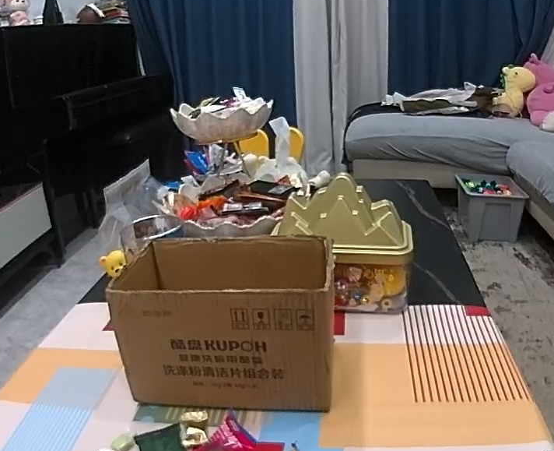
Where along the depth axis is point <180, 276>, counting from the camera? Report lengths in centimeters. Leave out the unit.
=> 61.6
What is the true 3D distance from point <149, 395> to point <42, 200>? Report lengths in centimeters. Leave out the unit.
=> 165.2
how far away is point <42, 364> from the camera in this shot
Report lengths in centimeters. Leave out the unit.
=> 62.4
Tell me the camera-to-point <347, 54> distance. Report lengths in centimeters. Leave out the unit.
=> 277.0
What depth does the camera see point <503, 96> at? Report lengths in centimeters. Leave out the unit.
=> 243.0
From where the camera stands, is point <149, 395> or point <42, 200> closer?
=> point <149, 395>
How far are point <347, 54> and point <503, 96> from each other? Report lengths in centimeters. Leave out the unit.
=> 94.6
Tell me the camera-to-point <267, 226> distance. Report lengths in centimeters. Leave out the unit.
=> 77.6
